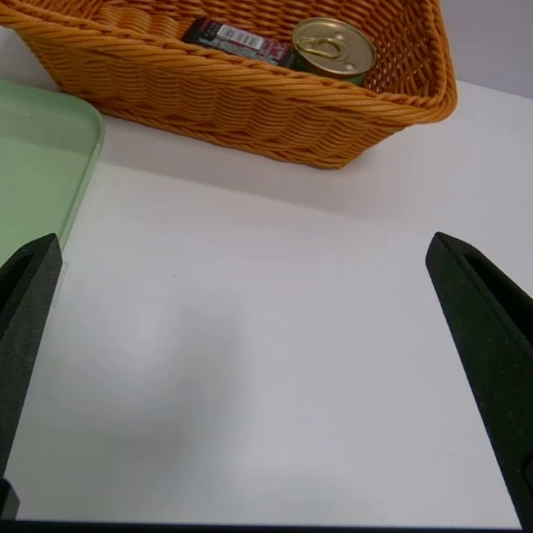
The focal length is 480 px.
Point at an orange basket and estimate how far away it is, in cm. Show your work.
Location: (267, 109)
Endpoints: (58, 84), (455, 84)
Size in pixels = 455 - 58 = 397 px
Physical size ≈ 25.9 cm
Distance from the camera = focal length · physical size / size in pixels = 480 · 25.9 / 397 = 31.3 cm
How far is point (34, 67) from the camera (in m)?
0.371
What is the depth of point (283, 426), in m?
0.254
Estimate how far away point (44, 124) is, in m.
0.336
